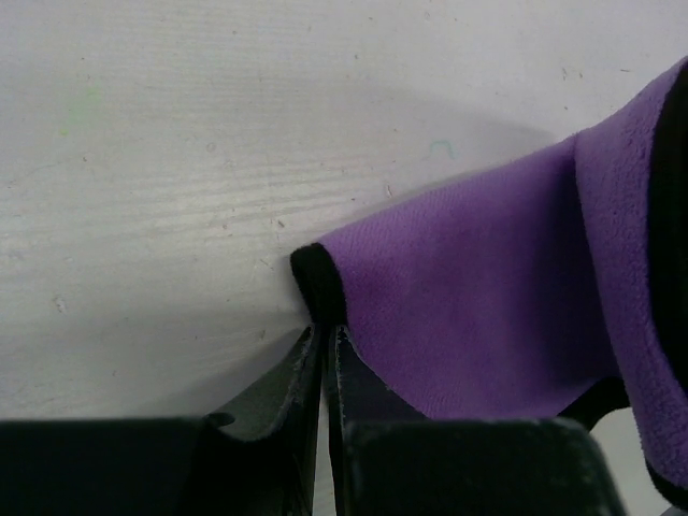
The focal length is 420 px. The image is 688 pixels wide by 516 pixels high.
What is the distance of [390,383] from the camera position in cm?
16.3

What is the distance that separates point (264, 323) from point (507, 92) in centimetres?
16.9

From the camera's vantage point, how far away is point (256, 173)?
151 mm

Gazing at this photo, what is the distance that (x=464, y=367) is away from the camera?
180mm

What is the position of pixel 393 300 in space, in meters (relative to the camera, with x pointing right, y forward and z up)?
(0.017, 0.163, -0.015)

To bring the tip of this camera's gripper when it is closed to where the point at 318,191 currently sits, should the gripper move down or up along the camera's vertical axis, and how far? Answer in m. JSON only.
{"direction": "up", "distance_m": 0.051}

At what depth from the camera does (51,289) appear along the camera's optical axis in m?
0.12

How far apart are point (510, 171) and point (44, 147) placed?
18.1 centimetres

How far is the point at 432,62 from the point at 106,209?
15.0 cm

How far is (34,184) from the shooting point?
0.12 metres

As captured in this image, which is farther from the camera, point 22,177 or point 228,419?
point 22,177

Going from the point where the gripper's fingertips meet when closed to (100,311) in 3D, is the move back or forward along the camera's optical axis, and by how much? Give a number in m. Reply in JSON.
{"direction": "back", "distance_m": 0.023}

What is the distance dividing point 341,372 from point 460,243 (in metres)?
0.10

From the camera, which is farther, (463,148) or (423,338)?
(463,148)

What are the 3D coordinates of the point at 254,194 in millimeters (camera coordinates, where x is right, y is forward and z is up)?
(-35, 150, 24)

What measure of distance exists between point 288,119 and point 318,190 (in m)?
0.03

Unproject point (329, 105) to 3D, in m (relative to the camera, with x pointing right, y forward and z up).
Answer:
(-0.009, 0.166, 0.062)

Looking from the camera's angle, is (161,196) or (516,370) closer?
(161,196)

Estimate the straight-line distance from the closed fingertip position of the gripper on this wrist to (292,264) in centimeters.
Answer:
2.6

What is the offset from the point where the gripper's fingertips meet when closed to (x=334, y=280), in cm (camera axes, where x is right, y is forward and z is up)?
(0.2, 0.3, 1.8)

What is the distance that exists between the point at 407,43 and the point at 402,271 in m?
0.10

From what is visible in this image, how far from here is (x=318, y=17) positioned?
167 mm

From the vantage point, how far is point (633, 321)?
0.442 feet

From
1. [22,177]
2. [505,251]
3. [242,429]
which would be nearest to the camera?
[242,429]

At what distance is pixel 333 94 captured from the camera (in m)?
0.17

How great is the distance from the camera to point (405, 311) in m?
0.17

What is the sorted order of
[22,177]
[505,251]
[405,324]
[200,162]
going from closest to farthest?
[22,177], [200,162], [405,324], [505,251]
